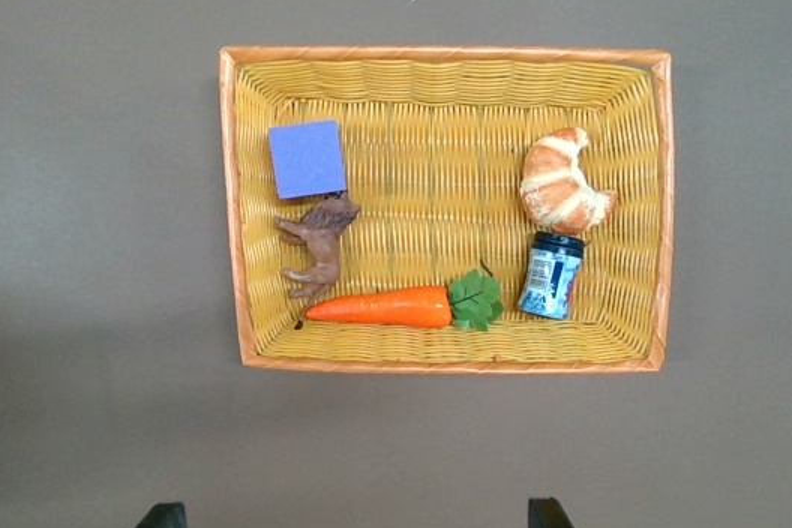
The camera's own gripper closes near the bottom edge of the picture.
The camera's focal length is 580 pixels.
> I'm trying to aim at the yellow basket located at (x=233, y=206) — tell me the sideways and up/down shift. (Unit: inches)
Left: 5 in, up: 4 in.
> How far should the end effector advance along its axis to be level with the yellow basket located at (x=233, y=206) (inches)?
14 in.
